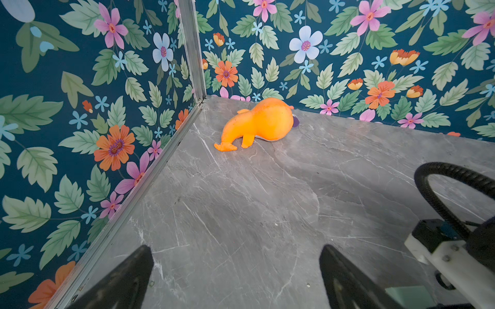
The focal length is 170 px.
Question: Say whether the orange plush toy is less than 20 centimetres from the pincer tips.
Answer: Nope.

